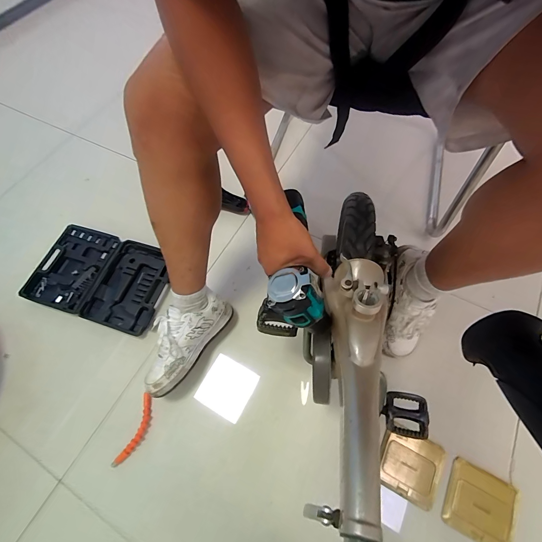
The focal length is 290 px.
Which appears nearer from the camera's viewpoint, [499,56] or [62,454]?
[499,56]

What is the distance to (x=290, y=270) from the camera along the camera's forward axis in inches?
14.68

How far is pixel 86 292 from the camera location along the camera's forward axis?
779 mm

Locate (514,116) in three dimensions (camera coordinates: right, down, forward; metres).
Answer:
(0.246, -0.156, 0.291)

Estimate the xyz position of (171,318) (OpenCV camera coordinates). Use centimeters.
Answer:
(-21.8, 10.3, 63.0)

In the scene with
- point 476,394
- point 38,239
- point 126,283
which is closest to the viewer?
point 476,394

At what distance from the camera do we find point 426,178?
1039mm

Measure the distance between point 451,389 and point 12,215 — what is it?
1408 mm

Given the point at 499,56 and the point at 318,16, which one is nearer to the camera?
the point at 499,56

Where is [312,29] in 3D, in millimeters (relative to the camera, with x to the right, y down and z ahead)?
(55, -321, 383)

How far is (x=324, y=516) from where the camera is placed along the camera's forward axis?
31.0 centimetres

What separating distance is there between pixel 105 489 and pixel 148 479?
3.56 inches

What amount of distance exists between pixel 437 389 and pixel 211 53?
775 millimetres

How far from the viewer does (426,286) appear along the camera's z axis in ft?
1.733

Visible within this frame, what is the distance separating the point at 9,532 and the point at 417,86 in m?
1.164

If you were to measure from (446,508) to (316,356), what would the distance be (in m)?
0.435

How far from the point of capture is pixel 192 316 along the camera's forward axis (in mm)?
631

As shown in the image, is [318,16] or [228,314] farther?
[228,314]

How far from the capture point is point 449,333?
0.741 metres

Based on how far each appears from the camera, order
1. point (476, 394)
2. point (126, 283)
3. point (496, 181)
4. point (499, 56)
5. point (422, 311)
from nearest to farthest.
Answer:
point (499, 56)
point (496, 181)
point (422, 311)
point (476, 394)
point (126, 283)

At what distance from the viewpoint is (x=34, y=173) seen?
1.027m

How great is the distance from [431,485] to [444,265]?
453 mm

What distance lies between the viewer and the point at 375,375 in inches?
14.13
